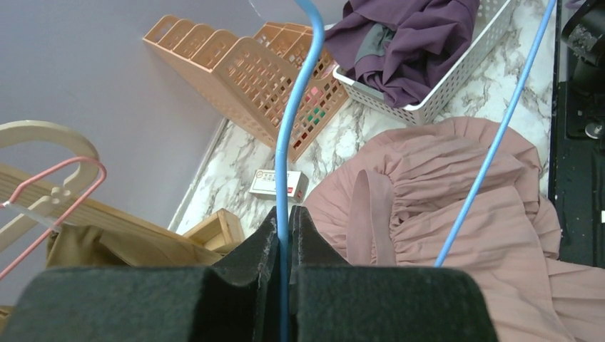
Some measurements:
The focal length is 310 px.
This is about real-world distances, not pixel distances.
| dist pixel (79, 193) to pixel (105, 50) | 17.4 inches. |
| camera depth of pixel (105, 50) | 23.8 inches. |
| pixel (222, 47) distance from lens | 21.2 inches. |
